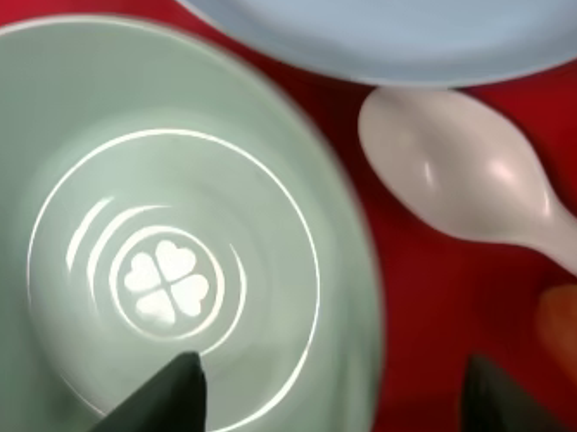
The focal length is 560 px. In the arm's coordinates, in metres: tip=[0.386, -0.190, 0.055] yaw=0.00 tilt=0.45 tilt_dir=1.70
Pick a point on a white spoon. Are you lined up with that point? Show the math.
White spoon: at (453, 161)
Spot straight below the gripper: (341, 333)
Gap right in the picture ≈ 0.027 m
Gap up in the picture ≈ 0.039 m
Picture right, in the arm's axes = (cos(yaw), sin(yaw)) = (cos(0.00), sin(0.00)) = (1.000, 0.000)
Picture up, in the arm's axes = (-sin(yaw), cos(yaw)) = (0.000, 1.000)
Move = gap right × picture right + gap up × picture up = 0.027 × (1.000, 0.000) + 0.039 × (0.000, 1.000) = (0.027, 0.039) m
Target = tip + move = (0.386, -0.190) + (0.027, 0.039) = (0.413, -0.151) m
Distance to move = √(0.027² + 0.039²) = 0.047 m
Lined up (within 0.02 m)? 0.047 ≥ 0.02, so no
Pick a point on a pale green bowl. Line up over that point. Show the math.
Pale green bowl: at (88, 218)
Spot straight below the gripper: (341, 333)
Gap right in the picture ≈ -0.073 m
Gap up in the picture ≈ 0.023 m
Picture right, in the arm's axes = (cos(yaw), sin(yaw)) = (cos(0.00), sin(0.00)) = (1.000, 0.000)
Picture up, in the arm's axes = (-sin(yaw), cos(yaw)) = (0.000, 1.000)
Move = gap right × picture right + gap up × picture up = -0.073 × (1.000, 0.000) + 0.023 × (0.000, 1.000) = (-0.073, 0.023) m
Target = tip + move = (0.386, -0.190) + (-0.073, 0.023) = (0.313, -0.167) m
Distance to move = √((-0.073)² + 0.023²) = 0.077 m
Already lined up (within 0.02 m)? 0.077 ≥ 0.02, so no
